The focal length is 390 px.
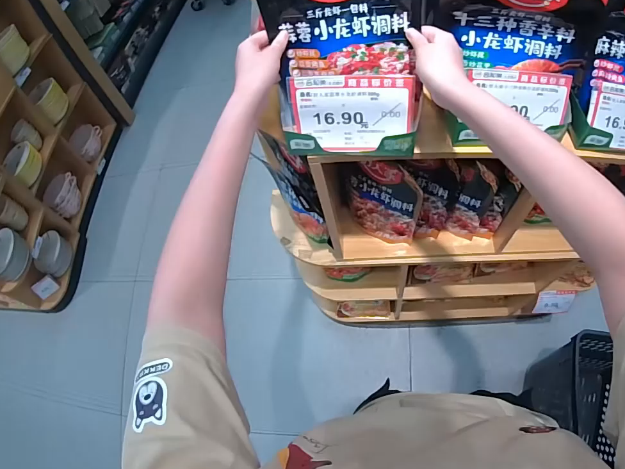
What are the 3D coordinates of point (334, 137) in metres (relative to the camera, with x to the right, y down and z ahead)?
(0.026, -0.124, 0.490)

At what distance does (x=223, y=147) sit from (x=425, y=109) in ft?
0.965

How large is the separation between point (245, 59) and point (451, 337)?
1.271 m

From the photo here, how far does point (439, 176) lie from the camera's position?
2.227ft

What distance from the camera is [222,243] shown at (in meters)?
0.359

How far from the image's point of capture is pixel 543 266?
41.03 inches

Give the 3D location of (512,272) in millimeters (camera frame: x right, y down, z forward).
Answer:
(597, 108, 1066)

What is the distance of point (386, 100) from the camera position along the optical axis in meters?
0.440

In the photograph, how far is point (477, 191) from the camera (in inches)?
26.21

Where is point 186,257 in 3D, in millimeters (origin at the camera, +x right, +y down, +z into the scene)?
(-108, 18, 324)

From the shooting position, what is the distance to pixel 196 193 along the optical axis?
0.347m

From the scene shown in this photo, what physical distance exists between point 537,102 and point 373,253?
0.496 m

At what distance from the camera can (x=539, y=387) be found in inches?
51.53

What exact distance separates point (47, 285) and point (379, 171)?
183.3 cm

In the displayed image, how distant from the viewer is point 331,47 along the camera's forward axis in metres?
0.428

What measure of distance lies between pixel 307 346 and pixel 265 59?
3.951ft

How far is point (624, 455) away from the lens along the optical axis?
0.159 meters
